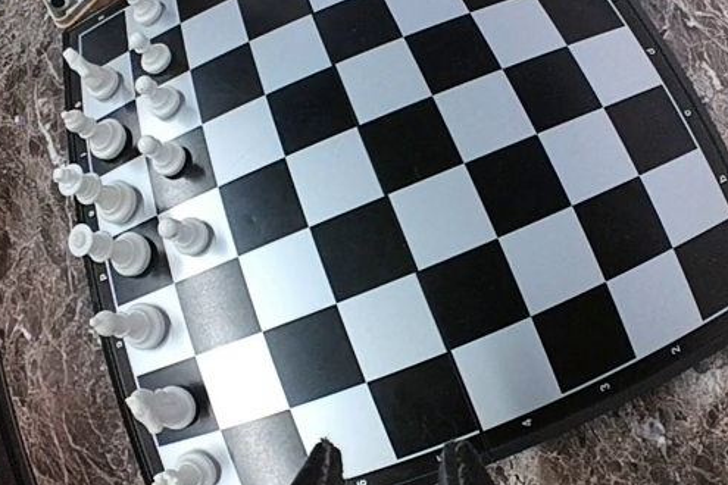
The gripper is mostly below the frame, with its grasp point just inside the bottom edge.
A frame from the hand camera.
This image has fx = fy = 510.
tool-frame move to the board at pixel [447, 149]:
2.2 cm right / 2.4 cm up / 12.3 cm forward
